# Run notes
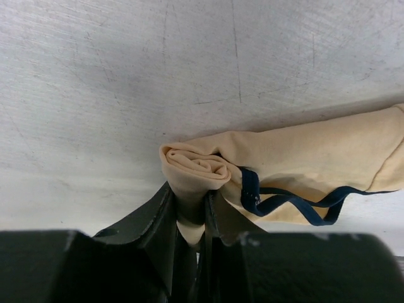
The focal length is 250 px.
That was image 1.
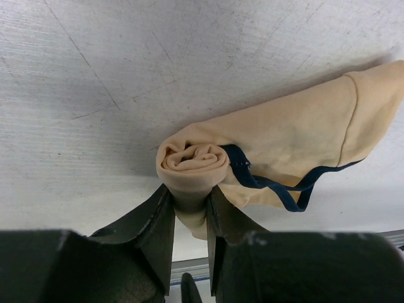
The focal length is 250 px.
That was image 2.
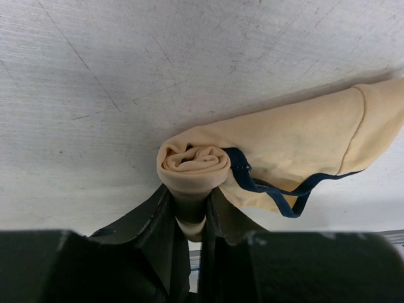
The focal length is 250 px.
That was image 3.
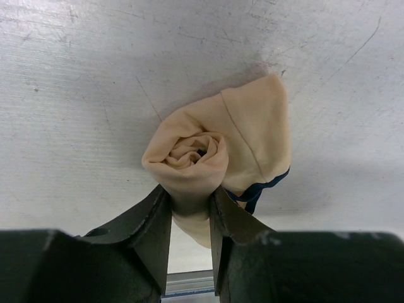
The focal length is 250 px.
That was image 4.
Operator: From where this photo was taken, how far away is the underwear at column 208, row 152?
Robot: 12.2 cm
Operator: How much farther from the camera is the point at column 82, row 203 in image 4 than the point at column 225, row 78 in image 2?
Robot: 5.7 cm
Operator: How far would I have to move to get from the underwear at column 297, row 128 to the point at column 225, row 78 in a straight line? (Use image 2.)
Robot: 4.7 cm
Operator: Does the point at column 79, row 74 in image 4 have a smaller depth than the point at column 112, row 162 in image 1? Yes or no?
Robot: Yes
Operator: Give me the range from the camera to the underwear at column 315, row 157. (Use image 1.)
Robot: 12.4 cm
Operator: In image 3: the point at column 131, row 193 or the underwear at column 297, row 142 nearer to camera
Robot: The underwear at column 297, row 142
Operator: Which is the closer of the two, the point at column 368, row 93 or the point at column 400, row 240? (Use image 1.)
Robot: The point at column 368, row 93
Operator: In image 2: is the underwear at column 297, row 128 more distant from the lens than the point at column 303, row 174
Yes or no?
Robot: No
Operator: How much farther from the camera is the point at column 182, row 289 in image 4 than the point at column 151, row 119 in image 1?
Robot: 25.8 cm
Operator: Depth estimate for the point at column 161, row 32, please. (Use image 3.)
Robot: 8.1 cm
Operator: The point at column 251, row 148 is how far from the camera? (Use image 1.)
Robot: 12.2 cm
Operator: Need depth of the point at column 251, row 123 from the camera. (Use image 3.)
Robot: 12.1 cm
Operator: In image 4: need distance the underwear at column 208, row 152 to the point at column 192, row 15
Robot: 6.0 cm
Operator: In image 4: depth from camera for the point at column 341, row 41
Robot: 10.8 cm
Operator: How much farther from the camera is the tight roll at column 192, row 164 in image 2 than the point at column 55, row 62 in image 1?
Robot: 3.0 cm
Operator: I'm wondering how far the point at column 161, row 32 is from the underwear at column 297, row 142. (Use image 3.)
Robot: 8.9 cm
